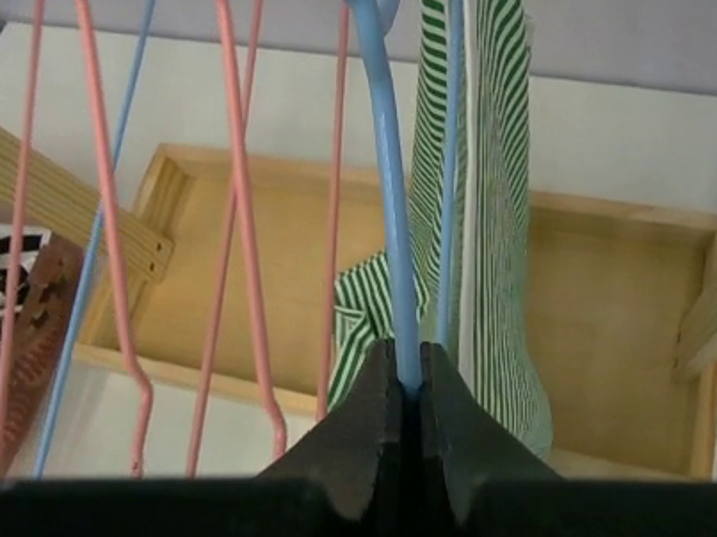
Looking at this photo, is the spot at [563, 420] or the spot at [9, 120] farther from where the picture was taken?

spot at [9, 120]

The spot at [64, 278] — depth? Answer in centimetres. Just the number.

70.9

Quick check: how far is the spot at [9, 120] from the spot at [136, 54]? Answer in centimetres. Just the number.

17.7

